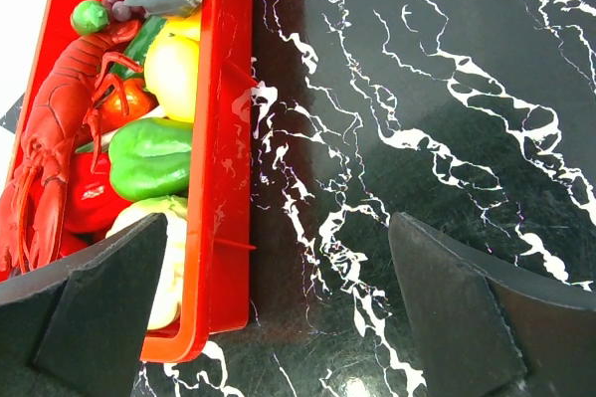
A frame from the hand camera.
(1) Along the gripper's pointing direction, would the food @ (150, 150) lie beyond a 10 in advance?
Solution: No
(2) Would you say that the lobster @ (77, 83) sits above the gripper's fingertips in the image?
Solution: Yes.
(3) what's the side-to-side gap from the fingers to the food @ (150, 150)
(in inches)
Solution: 4.0 in left.
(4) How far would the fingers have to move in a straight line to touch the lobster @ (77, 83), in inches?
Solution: The lobster is 12.8 in away.
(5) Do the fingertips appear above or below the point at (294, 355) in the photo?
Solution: In the photo, the fingertips are above the point at (294, 355).
